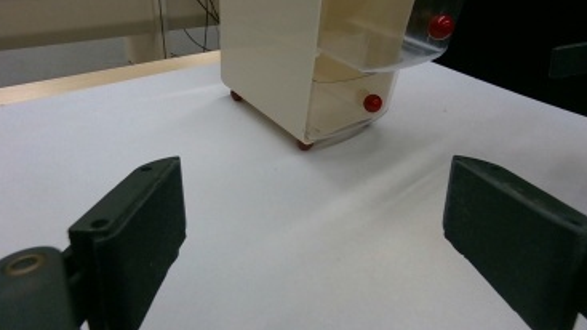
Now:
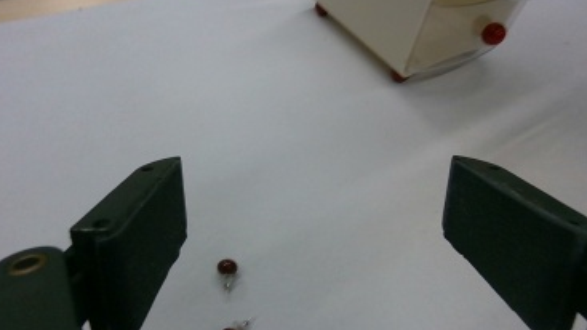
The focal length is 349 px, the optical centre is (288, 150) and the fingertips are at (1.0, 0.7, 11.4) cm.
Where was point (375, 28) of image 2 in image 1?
[277, 105]
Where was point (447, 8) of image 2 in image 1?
[329, 84]
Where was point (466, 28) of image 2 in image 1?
[351, 100]
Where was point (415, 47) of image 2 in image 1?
[309, 117]
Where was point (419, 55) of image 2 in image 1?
[317, 124]
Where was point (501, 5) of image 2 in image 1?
[375, 79]
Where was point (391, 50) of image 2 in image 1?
[292, 122]
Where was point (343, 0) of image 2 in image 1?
[250, 85]
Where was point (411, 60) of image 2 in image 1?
[309, 128]
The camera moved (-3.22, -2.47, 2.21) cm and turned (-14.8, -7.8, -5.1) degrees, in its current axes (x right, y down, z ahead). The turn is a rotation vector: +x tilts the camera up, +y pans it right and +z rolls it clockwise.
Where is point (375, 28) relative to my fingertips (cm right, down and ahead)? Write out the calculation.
Same point in image 1: (277, 105)
Lens distortion: small
Without the rotation = (277, 105) rotated by (14.8, 7.8, 5.1) degrees = (334, 9)
Shift in x = 334 - 375 = -41 px
Pixels from centre = 334 - 288 = 46 px
Depth = (focal length · move right - pixels from centre · move ahead) / shift = (349 · (-3.22) - 46 · 2.21) / (-41) = (-1123.78 - 101.66) / (-41) = -1225.44 / (-41) = 29.9 cm
Right of the camera ≈ 7.5 cm
Down from the camera ≈ -10.6 cm
Offset = (right, down, depth) - fingertips = (7.5, -10.6, 29.9) - (1.0, 0.7, 11.4) = (6.5, -11.3, 18.5) cm
Would closing now pinch that exact spot? no
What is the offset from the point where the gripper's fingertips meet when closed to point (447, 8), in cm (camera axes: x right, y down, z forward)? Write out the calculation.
Same point in image 1: (329, 84)
Lens distortion: small
Without the rotation = (329, 84) rotated by (14.8, 7.8, 5.1) degrees = (395, -13)
Shift in x = 395 - 447 = -52 px
Pixels from centre = 395 - 288 = 107 px
Depth = (focal length · move right - pixels from centre · move ahead) / shift = (349 · (-3.22) - 107 · 2.21) / (-52) = (-1123.78 - 236.47) / (-52) = -1360.25 / (-52) = 26.2 cm
Right of the camera ≈ 12.1 cm
Down from the camera ≈ -10.8 cm
Offset = (right, down, depth) - fingertips = (12.1, -10.8, 26.2) - (1.0, 0.7, 11.4) = (11.1, -11.5, 14.8) cm
Would closing now pinch that exact spot? no
